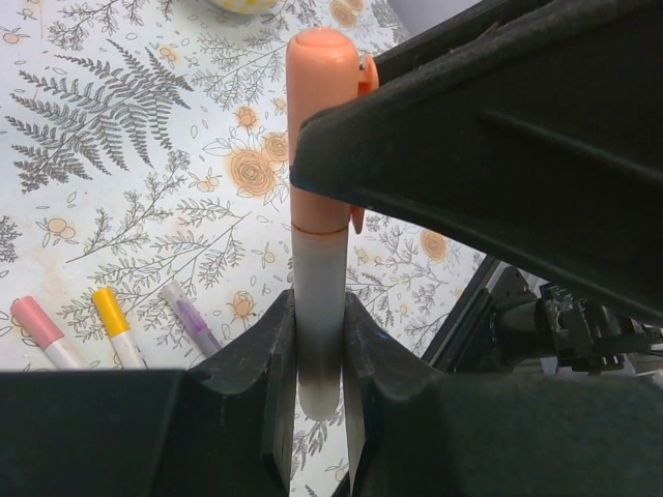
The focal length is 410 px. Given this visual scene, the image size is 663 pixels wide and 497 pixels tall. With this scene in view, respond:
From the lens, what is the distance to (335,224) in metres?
0.096

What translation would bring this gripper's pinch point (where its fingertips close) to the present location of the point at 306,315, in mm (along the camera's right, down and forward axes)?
(-3, 0, -36)

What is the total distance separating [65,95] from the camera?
28.5 cm

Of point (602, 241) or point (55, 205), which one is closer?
point (602, 241)

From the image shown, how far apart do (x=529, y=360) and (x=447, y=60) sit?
49.0 cm

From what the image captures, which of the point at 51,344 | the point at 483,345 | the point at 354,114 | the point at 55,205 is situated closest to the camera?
the point at 354,114

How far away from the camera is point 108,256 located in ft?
0.880

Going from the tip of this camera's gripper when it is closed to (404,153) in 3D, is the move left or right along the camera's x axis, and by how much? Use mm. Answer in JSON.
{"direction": "right", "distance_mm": 17}

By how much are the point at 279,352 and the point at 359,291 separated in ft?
0.957

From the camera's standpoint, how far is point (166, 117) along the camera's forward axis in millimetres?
323

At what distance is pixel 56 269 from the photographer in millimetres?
250

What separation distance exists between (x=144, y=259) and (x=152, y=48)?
0.185 metres

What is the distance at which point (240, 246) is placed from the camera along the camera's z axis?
32.4 cm

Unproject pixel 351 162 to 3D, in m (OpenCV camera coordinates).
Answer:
(0.005, -0.017, 0.079)

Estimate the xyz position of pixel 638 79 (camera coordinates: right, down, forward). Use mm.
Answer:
(51, -28, 65)

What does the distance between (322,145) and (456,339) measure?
38.9 centimetres

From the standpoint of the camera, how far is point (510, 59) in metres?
0.066

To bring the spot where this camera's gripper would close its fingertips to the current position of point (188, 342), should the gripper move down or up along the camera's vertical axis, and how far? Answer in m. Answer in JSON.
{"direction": "down", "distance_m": 0.044}

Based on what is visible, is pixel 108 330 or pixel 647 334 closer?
pixel 108 330

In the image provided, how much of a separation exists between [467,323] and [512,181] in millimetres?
392

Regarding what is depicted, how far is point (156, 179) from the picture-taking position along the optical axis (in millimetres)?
303

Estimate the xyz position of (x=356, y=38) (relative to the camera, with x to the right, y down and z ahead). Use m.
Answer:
(0.041, -0.263, 0.498)

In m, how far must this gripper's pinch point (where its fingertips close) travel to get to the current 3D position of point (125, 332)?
0.164

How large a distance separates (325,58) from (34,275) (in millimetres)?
246

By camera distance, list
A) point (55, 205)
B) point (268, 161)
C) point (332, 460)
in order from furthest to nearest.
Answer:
point (268, 161) → point (332, 460) → point (55, 205)

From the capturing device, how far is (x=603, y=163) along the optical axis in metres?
0.073

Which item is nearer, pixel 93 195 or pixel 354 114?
pixel 354 114
